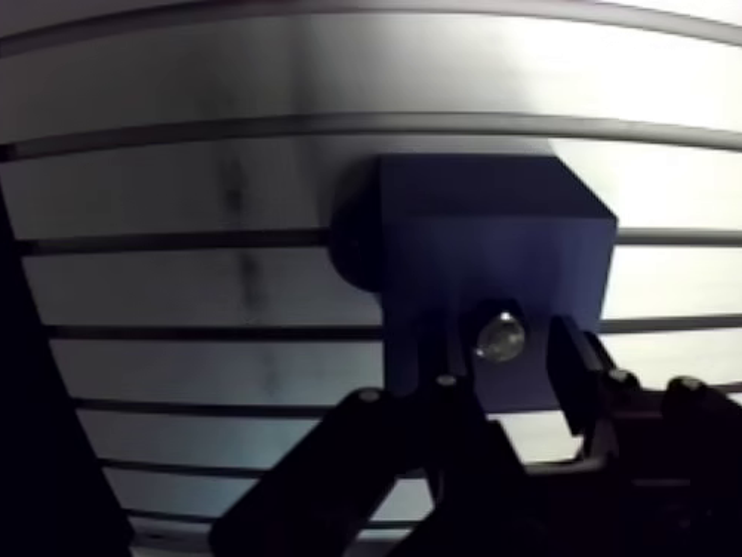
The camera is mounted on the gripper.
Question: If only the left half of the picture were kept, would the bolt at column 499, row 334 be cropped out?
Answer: Yes.

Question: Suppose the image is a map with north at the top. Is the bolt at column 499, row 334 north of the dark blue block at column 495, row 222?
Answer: No.

